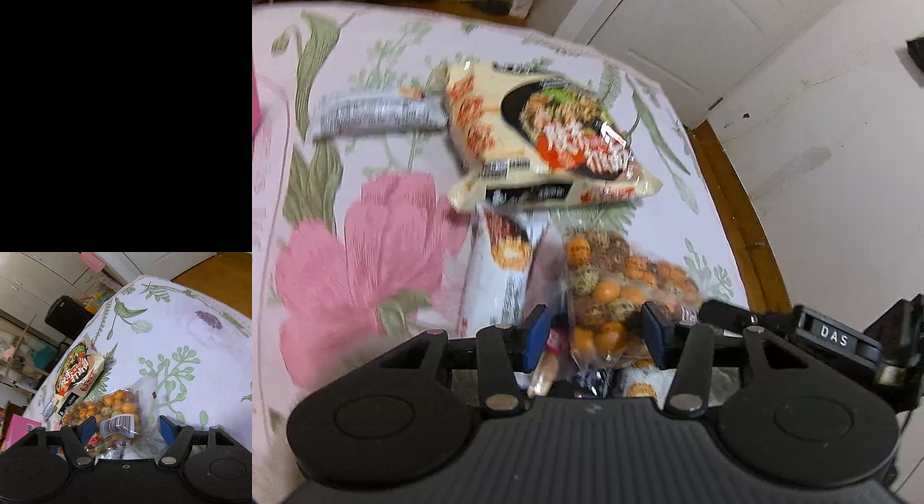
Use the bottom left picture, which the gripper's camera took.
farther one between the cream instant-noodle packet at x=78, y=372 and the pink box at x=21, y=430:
The pink box.
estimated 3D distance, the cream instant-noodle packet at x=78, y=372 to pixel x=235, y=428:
25.9 centimeters.
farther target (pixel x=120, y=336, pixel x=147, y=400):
Pixel x=120, y=336.
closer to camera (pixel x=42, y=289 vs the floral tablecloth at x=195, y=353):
The floral tablecloth at x=195, y=353.
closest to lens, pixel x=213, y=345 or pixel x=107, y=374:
Pixel x=213, y=345.
